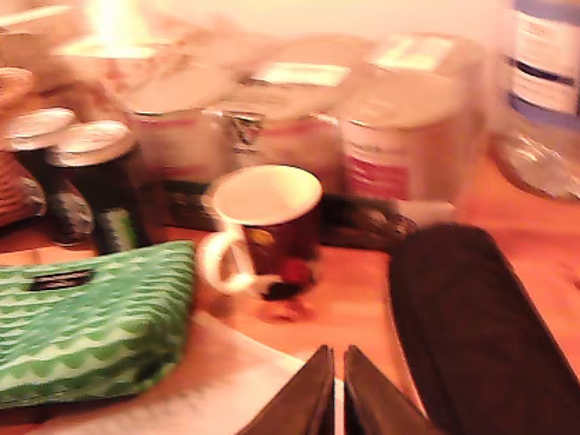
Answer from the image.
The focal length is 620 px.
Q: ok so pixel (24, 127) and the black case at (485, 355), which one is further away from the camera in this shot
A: pixel (24, 127)
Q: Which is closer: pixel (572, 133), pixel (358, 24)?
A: pixel (572, 133)
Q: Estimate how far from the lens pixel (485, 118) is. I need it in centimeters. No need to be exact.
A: 61
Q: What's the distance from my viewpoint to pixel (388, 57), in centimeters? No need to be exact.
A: 57
